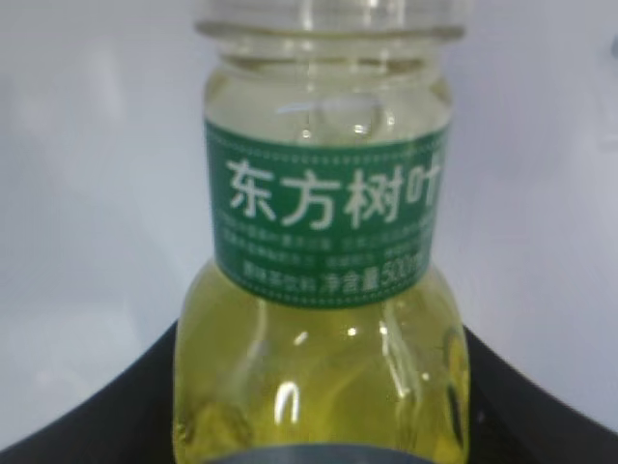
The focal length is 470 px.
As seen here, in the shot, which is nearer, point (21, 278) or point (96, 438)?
point (96, 438)

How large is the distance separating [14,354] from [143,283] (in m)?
0.062

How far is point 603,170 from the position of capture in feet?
0.709

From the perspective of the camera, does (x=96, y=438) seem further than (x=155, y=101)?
No

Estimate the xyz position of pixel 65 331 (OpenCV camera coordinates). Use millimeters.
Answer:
(-105, 49, 206)

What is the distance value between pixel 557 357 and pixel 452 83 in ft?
0.435

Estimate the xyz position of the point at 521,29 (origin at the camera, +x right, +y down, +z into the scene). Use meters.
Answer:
(0.093, -0.082, 0.211)

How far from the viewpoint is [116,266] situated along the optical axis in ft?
0.676

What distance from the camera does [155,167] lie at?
205 mm

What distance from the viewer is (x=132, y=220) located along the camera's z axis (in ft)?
0.675

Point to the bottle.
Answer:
(323, 320)

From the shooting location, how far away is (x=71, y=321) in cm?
20.6

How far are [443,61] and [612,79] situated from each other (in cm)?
7.7

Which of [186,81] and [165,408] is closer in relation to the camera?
[165,408]

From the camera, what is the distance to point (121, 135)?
204mm

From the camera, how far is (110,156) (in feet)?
0.669

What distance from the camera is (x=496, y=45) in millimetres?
211

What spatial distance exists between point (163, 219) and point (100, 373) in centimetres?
7.2
